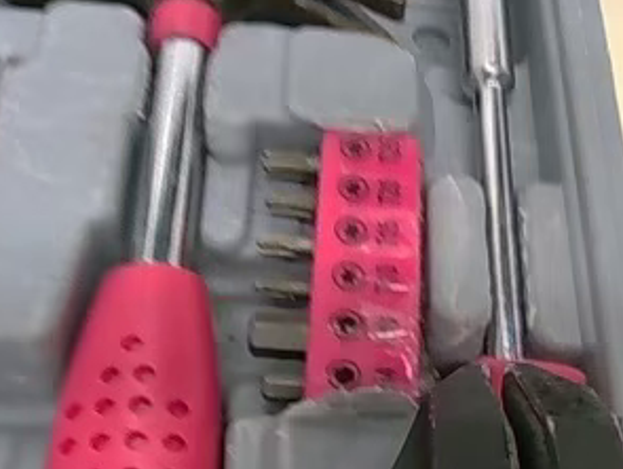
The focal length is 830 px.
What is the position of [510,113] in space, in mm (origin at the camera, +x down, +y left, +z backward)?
(-21, -35, -145)

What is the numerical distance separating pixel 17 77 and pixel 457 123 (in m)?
0.070

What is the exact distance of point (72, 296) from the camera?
0.116m

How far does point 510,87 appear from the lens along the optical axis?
0.145 m

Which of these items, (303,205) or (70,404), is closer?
(70,404)

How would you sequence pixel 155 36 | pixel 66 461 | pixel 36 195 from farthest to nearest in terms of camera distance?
pixel 155 36 → pixel 36 195 → pixel 66 461

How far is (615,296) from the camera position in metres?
0.116

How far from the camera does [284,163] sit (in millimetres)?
132

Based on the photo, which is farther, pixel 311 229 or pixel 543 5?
pixel 543 5

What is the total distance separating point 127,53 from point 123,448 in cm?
6.6

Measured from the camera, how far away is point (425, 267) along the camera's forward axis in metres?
0.122

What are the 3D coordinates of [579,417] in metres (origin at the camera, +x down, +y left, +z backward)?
(0.017, -0.024, -0.072)

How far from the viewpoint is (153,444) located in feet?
0.334

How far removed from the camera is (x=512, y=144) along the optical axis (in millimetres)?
141

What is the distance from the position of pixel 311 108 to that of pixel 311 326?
37 millimetres

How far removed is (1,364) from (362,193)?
54mm

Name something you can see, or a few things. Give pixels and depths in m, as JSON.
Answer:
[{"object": "tool case", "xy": [34, 142], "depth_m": 0.127}]

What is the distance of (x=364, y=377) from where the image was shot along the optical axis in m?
0.110
